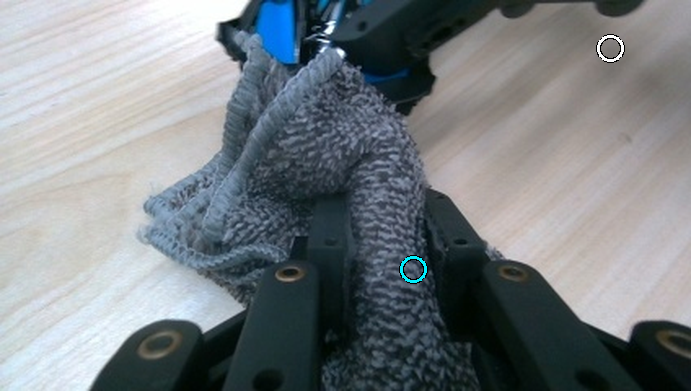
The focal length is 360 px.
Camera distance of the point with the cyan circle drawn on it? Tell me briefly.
Looks like 69 mm.
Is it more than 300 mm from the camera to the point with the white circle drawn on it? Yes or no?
No.
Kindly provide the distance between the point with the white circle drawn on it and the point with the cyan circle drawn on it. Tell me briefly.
Best guess: 176 mm.
